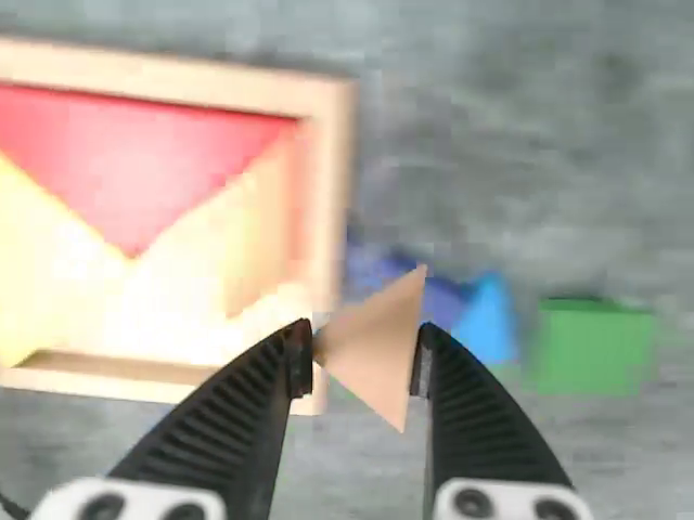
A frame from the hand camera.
- Can you estimate how far the green square seen at x=591, y=345 is from the surface at x=233, y=352? Roughly is fine.
- roughly 5 in
- How far does the camera sit from the green square seen at x=591, y=345? Roughly is fine.
- It's 7 in away.
- At what distance from the camera does the surface at x=382, y=196 appear? Roughly is fine.
- It's about 6 in away.
- Any idea how far the surface at x=375, y=479 is from the surface at x=656, y=341? Roughly is fine.
- I get 5 in.
- How far is the surface at x=233, y=352 from me, looking through this camera? Roughly is fine.
- About 7 in from the camera.
- In this image, is the surface at x=375, y=479 over 6 in away from the camera? Return a boolean.
- True
